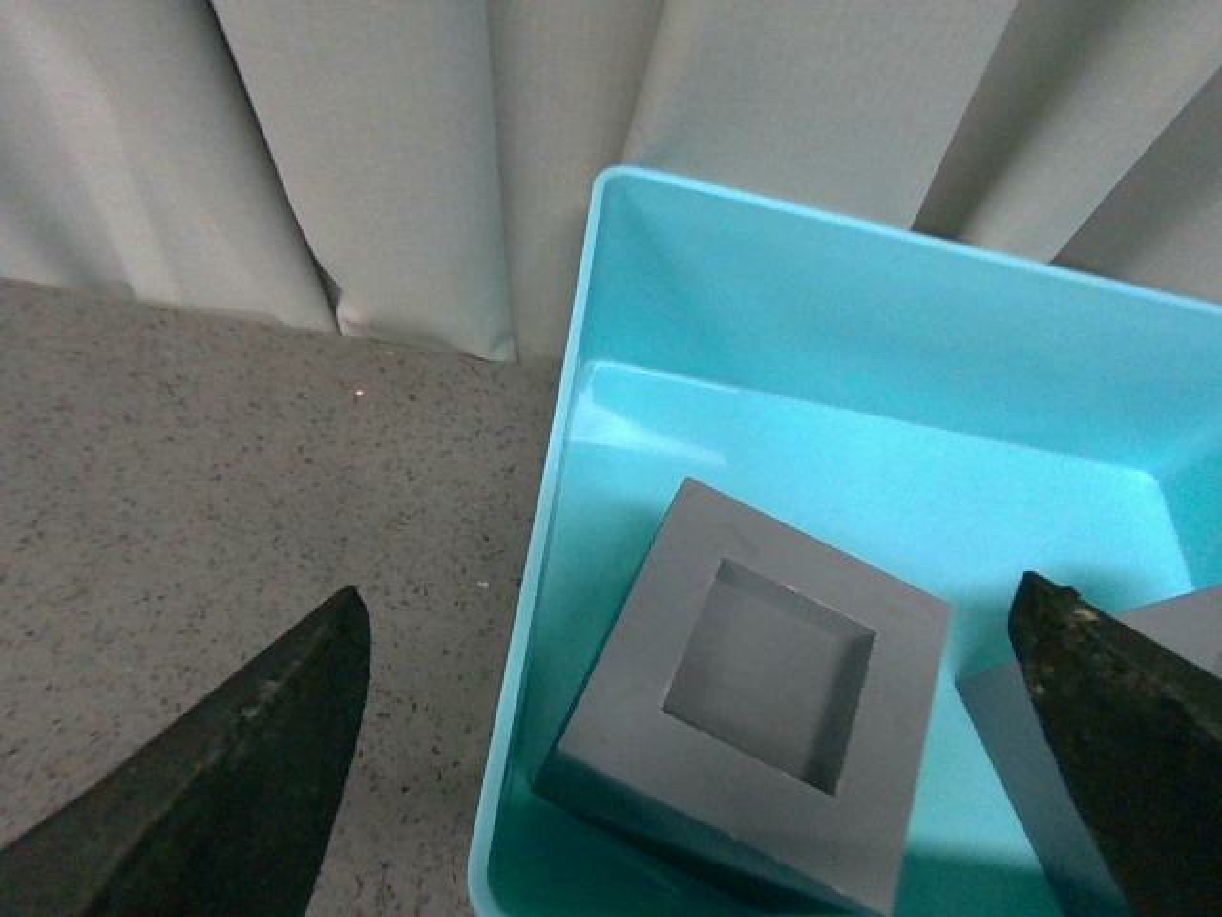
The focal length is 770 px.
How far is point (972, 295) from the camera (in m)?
0.30
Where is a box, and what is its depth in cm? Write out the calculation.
Location: (745, 734)
Endpoints: (700, 873), (853, 559)
Span in pixels = √((853 − 700)² + (873 − 559)²) = 349 px
Real span ≈ 9.9 cm
Depth = focal length × real span / span in pixels = 770 × 9.9 / 349 = 21.8 cm
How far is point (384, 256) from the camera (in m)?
0.29
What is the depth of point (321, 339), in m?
0.34
